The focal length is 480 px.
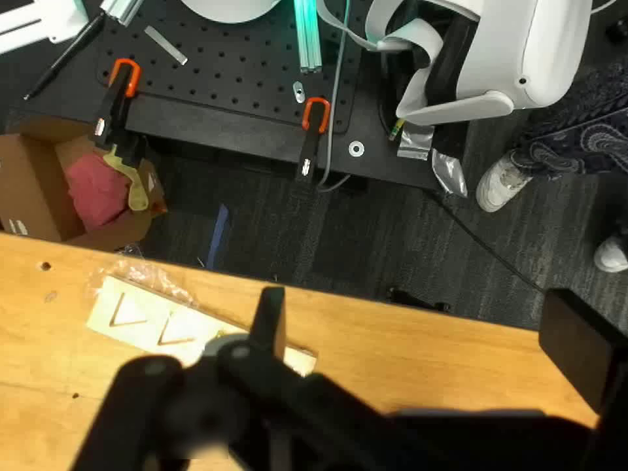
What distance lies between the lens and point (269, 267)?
136.6 cm

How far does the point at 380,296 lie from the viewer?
4.537 ft

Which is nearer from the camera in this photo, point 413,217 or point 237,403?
point 237,403

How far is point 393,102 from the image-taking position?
58.8 cm

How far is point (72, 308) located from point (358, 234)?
3.215 ft

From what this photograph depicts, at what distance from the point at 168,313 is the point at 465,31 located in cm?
38.5

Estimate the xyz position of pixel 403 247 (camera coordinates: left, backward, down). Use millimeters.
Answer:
(-259, -1384, 35)

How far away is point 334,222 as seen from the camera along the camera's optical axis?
137.3 centimetres

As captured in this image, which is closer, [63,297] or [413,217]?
[63,297]

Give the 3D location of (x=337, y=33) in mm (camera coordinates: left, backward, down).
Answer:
(-29, -577, -243)

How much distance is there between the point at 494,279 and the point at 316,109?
3.310ft

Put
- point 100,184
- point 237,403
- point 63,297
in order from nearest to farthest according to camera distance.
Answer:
1. point 237,403
2. point 63,297
3. point 100,184

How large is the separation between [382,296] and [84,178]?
0.874 metres

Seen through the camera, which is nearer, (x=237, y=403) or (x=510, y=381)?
(x=237, y=403)

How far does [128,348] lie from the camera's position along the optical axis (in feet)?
1.548

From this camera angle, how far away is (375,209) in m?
1.377

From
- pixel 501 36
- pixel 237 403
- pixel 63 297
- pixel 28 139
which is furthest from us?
pixel 28 139

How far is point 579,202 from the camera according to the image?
1398 mm

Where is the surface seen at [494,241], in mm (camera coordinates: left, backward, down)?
(-530, -1393, 18)

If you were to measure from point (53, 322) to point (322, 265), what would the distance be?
94.6 centimetres

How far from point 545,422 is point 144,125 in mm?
574

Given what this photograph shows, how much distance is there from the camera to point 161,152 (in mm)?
1342

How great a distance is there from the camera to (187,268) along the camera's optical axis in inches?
18.59
